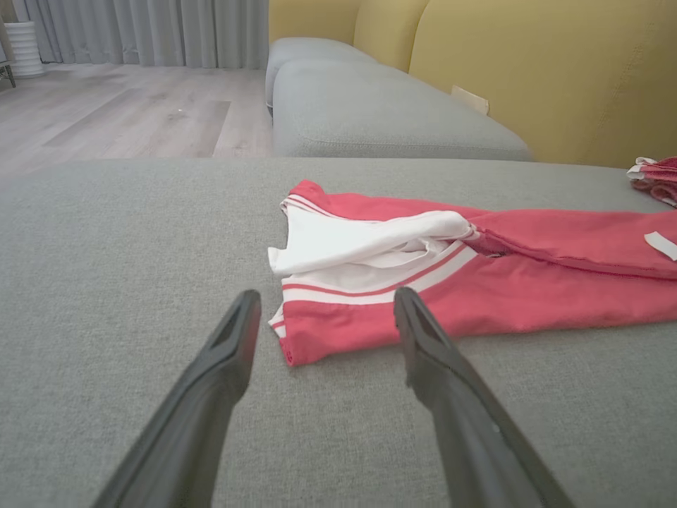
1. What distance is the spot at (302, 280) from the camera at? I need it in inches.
8.9
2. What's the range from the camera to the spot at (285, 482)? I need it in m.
0.160
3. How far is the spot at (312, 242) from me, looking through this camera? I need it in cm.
25.4
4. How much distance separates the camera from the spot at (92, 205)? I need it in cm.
32.2
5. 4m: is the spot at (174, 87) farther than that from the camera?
No
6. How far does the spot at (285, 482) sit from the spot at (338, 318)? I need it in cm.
9.2
